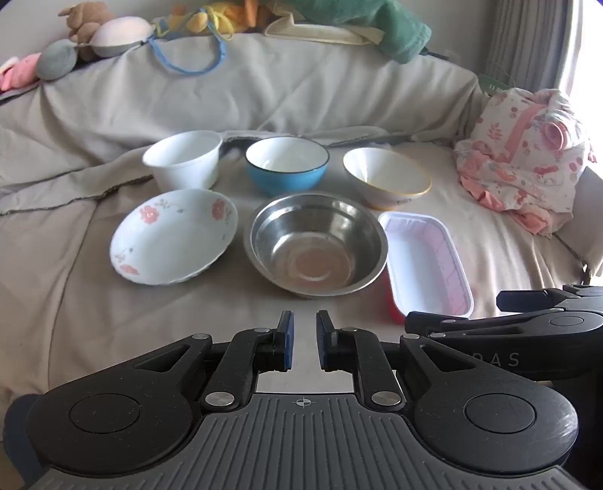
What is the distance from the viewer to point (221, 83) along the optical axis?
0.543 m

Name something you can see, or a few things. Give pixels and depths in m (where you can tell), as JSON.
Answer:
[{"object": "steel bowl", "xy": [315, 243], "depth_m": 0.393}, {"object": "white rectangular tray", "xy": [427, 259], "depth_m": 0.392}, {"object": "green towel", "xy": [378, 23], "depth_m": 0.490}, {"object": "blue bowl", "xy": [286, 163], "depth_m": 0.495}, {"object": "white plastic bowl", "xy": [185, 160]}, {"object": "flowered plate", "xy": [173, 235], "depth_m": 0.388}]

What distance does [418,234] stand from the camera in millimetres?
422

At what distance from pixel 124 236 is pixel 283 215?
236mm

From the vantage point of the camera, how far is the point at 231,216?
1.223 feet

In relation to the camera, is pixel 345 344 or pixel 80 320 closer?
pixel 345 344

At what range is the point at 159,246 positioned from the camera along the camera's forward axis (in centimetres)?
37.1

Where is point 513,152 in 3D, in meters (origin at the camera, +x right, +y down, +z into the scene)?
(0.562, -0.257, 0.555)

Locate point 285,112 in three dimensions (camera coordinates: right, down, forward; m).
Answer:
(-0.039, -0.333, 0.631)

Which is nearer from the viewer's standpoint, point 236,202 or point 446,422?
point 446,422

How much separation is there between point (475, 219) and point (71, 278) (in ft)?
2.400

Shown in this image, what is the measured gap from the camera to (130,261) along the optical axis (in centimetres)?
33.6

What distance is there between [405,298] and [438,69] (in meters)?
0.727

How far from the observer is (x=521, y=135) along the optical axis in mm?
526

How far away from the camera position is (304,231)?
39.9 centimetres

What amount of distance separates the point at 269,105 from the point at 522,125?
0.667m

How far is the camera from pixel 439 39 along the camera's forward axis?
77.1 centimetres

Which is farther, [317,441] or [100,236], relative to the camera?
[100,236]
